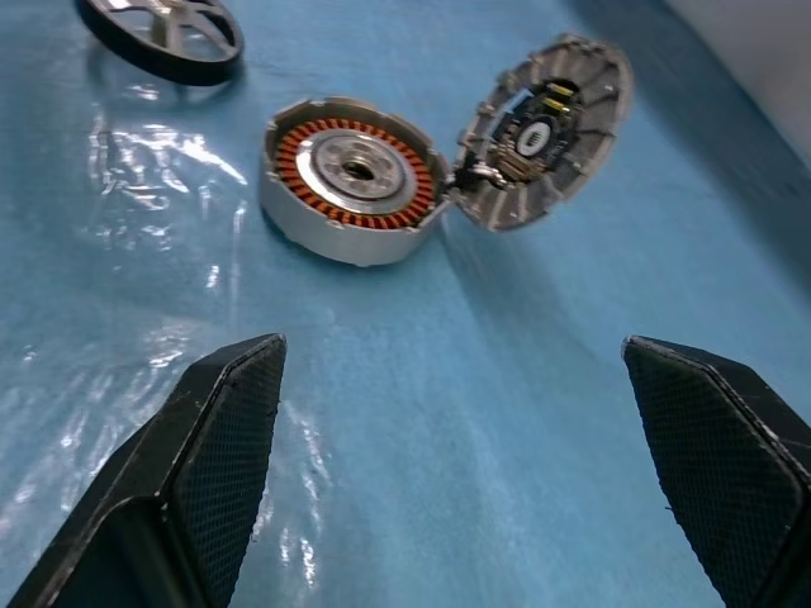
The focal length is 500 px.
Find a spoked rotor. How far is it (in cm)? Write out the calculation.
Position in the image: (157, 31)
Endpoints: (103, 43), (243, 43)
Size in pixels = 243 - 103 = 140 px
Actual size ~ 7.4 cm
Depth = focal length * actual size / size in pixels = 500 * 7.4 / 140 = 26.4 cm
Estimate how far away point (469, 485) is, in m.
0.199
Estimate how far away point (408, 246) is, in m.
0.235
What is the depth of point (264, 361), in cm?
9.0
